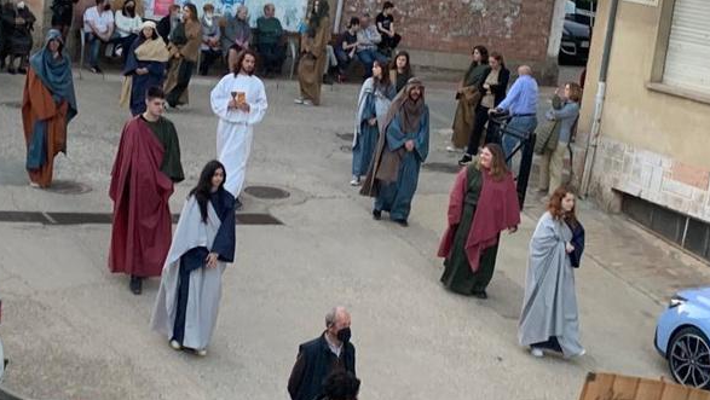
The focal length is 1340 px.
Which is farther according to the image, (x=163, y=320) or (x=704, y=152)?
(x=704, y=152)

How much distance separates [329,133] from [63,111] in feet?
19.7

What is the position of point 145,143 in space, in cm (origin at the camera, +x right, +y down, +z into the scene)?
(-184, -50, 1172)

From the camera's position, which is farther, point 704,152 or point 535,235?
point 704,152

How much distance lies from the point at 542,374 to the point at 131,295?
369 cm

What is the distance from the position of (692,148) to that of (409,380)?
631 cm

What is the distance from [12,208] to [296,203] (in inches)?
133

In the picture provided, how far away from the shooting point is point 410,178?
15041 mm

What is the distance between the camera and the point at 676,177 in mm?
16010

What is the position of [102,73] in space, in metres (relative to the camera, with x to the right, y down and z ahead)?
(-4.23, -2.12, 22.33)

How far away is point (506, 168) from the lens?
1290 centimetres

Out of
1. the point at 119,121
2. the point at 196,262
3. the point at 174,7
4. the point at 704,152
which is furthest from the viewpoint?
the point at 174,7

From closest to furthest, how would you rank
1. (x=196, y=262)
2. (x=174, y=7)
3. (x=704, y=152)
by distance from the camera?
(x=196, y=262), (x=704, y=152), (x=174, y=7)

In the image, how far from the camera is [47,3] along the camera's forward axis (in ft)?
72.5

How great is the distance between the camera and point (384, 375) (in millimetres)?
10992

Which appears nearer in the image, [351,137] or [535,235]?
[535,235]

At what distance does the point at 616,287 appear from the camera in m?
14.5

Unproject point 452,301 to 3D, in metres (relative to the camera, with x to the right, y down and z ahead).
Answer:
(0.95, 0.99, 13.03)

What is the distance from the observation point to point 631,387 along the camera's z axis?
7.95 metres

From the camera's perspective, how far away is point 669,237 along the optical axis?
16162 mm

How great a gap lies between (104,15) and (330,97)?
4108mm

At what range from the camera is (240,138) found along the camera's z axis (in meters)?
14.8

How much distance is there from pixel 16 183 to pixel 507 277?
18.1ft
